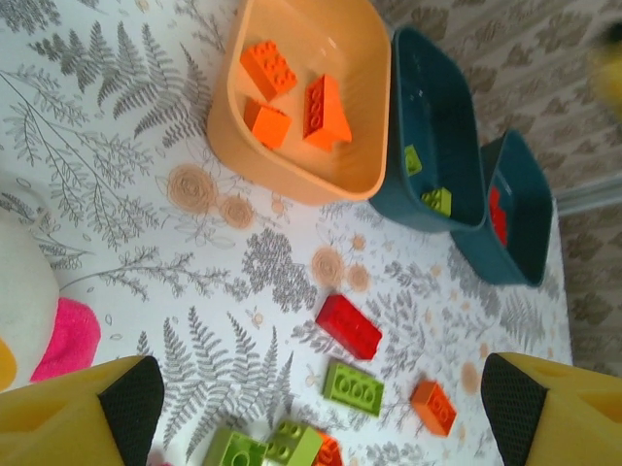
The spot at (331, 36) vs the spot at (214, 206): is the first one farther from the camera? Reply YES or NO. YES
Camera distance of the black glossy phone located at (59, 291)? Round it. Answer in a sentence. I don't see any black glossy phone in this image.
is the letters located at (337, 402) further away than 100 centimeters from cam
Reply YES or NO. I don't see the letters anywhere in the frame.
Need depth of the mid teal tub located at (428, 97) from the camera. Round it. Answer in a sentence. From where the picture was taken, the mid teal tub located at (428, 97) is about 55 centimeters away.
